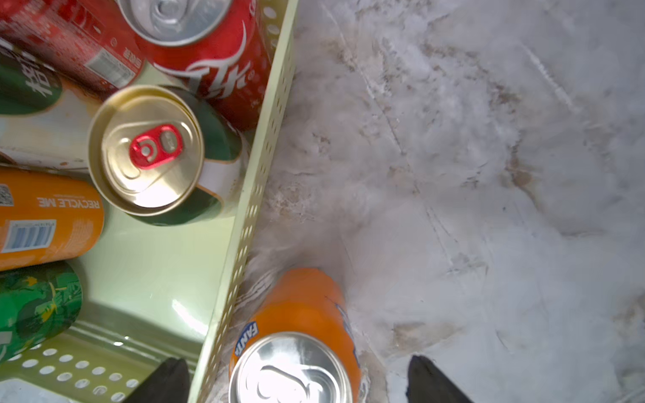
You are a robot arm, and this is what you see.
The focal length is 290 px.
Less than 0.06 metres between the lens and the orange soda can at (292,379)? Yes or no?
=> No.
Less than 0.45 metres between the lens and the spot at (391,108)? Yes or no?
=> Yes.
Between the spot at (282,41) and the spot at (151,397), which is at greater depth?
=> spot at (282,41)
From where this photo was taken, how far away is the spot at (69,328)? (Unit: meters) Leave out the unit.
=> 0.231
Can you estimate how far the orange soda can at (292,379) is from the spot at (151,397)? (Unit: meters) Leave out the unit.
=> 0.066
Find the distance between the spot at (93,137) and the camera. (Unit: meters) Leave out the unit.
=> 0.121
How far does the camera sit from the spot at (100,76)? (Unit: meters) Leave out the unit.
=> 0.205
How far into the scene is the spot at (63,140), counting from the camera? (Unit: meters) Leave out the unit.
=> 0.178
